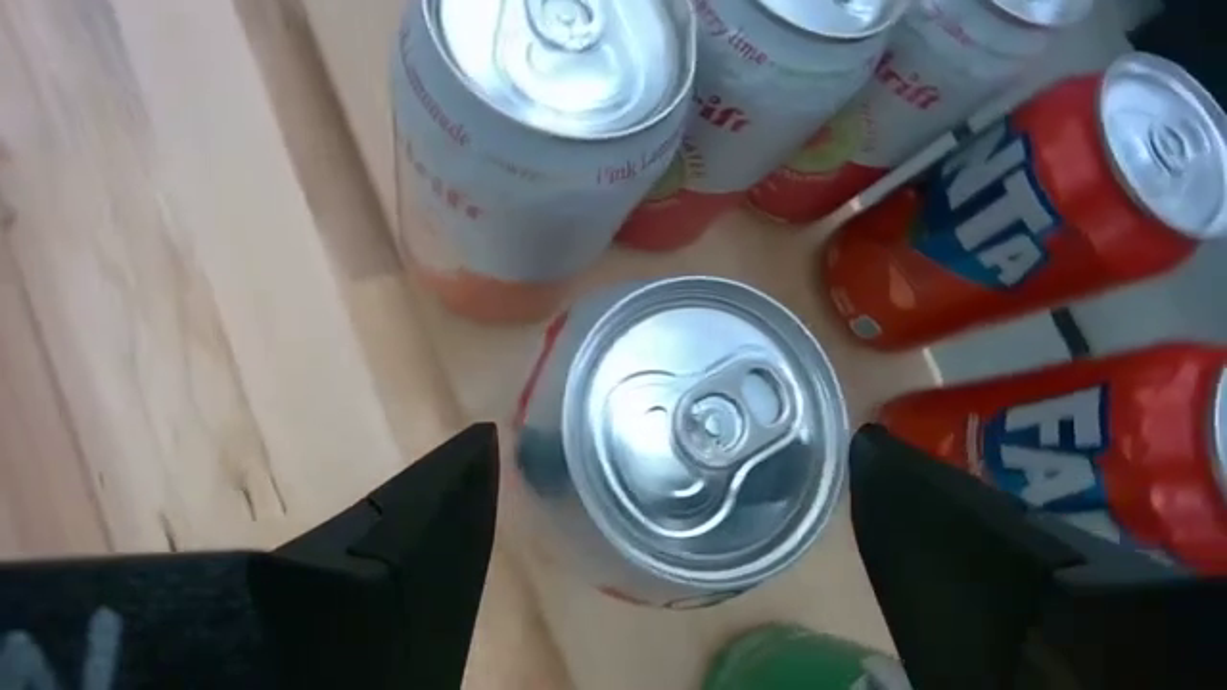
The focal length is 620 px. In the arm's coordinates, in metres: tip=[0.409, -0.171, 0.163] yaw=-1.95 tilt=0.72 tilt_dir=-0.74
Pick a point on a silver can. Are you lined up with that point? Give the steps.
Silver can: at (700, 432)
Where the gripper would land, going straight down: (677, 453)
Gap right in the picture: about 0.002 m
Gap up in the picture: about 0.002 m
Picture right, in the arm's axes = (cos(yaw), sin(yaw)) = (cos(-1.95), sin(-1.95)) = (-0.370, -0.929)
Picture up, in the arm's axes = (-sin(yaw), cos(yaw)) = (0.929, -0.370)
Move = gap right * picture right + gap up * picture up = 0.002 * (-0.370, -0.929) + 0.002 * (0.929, -0.370) = (0.001, -0.003) m
Goal = tip + move = (0.409, -0.171) + (0.001, -0.003) = (0.410, -0.174) m
Length of the move = sqrt(0.001^2 + (-0.003)^2) = 0.003 m
Lined up (within 0.02 m)? 0.003 < 0.02, so yes
